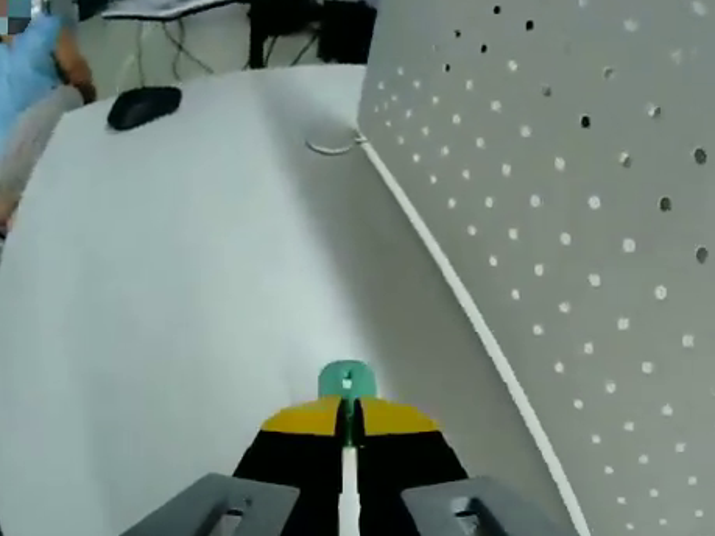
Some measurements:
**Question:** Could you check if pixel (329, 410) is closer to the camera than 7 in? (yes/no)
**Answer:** yes

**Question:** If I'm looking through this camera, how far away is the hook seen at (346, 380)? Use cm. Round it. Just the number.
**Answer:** 13

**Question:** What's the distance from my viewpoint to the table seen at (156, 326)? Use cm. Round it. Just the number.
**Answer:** 18

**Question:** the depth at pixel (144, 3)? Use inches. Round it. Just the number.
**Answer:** 15

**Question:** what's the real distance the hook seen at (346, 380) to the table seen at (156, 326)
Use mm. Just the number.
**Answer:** 137

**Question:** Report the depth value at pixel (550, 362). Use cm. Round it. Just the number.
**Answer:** 16

